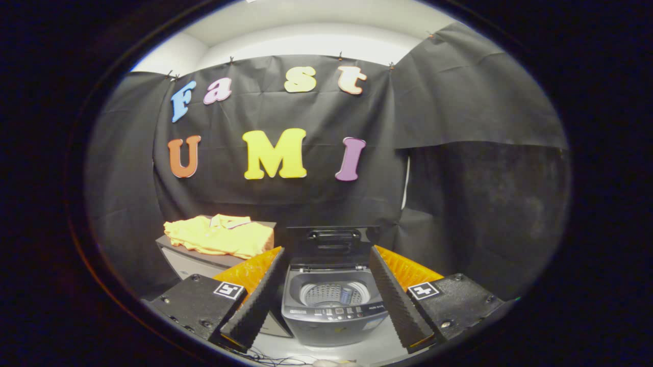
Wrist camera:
how far away is the clothes at x=220, y=236 from the camera in this shot
In inches, please. No need to be exact. Format: JSON
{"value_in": 15}
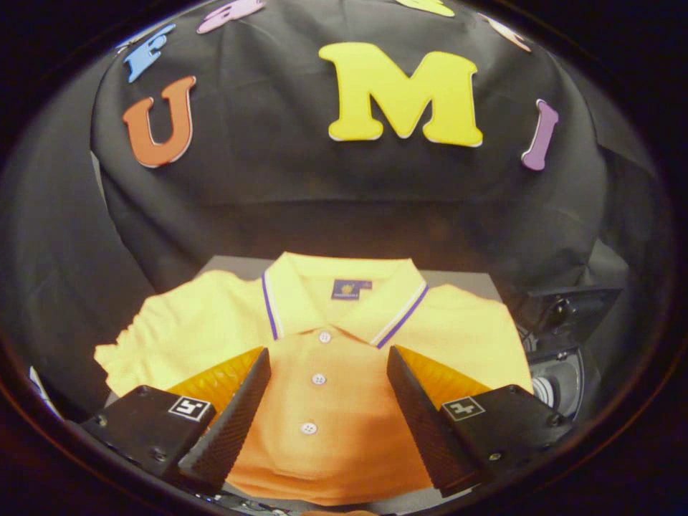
how far away is the spot at pixel x=388, y=165 from the camera in this shot
In inches, please. No need to be exact. Format: JSON
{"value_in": 19}
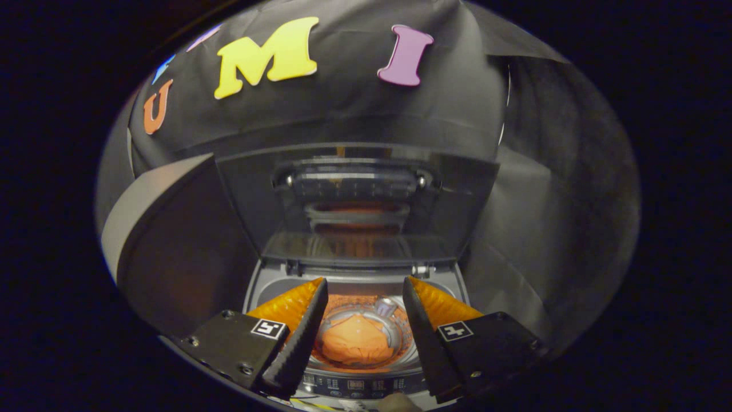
how far away is the washer at x=357, y=280 from the camera in this shot
In inches, please. No need to be exact. Format: JSON
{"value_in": 12}
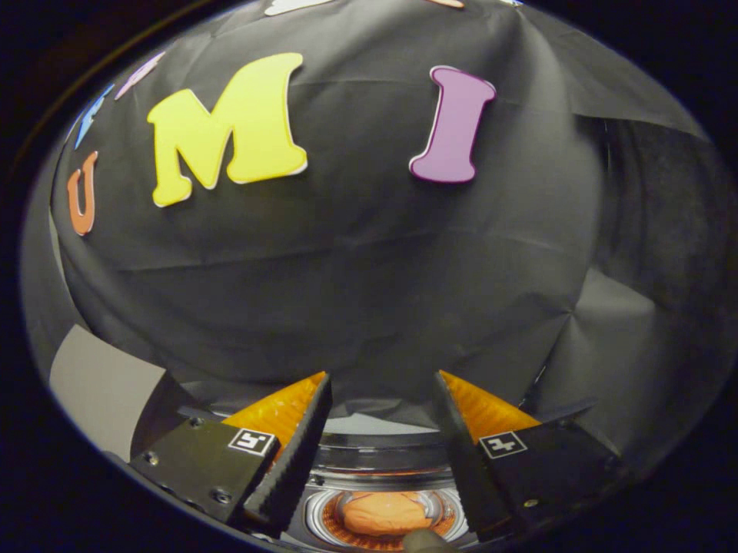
how far away is the spot at pixel x=502, y=187 from the camera in this shot
In inches, please. No need to be exact. Format: JSON
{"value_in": 15}
